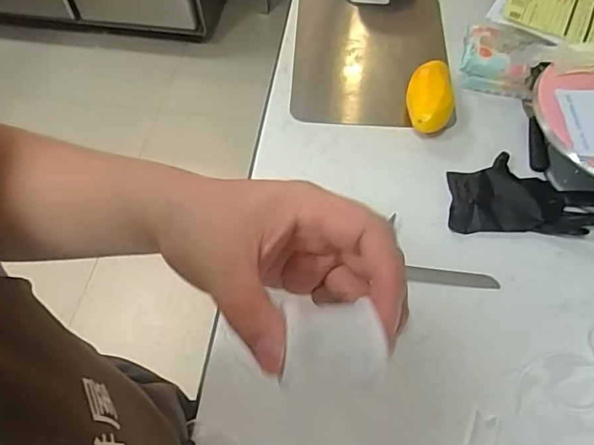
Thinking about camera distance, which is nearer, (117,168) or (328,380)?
(328,380)

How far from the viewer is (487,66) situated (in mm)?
860

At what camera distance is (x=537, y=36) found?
76.3cm

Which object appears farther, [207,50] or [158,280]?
[207,50]

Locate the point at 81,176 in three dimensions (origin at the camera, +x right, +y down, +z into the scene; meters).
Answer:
(-0.127, -0.026, 0.304)

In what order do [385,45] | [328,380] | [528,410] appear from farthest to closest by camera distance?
[385,45], [528,410], [328,380]

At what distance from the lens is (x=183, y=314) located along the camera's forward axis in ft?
5.155

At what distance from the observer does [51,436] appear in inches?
10.65

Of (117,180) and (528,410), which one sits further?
(528,410)

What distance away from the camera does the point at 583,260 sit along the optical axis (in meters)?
0.709

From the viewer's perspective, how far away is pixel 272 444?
576 mm

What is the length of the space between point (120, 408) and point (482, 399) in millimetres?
451

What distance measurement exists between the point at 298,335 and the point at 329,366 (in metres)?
0.019

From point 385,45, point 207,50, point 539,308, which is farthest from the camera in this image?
point 207,50

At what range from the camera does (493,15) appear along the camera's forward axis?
0.791 metres

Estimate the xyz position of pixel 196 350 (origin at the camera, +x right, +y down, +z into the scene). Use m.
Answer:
(-0.314, 0.405, 1.555)

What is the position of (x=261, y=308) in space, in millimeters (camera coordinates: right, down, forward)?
(-15, 37, 214)

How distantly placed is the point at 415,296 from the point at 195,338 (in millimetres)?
1036

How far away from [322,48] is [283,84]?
11.3cm

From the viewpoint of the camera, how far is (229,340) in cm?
65.3

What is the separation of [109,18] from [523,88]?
215.5 cm

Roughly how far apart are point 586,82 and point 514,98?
18.3cm

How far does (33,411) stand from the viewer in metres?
0.263
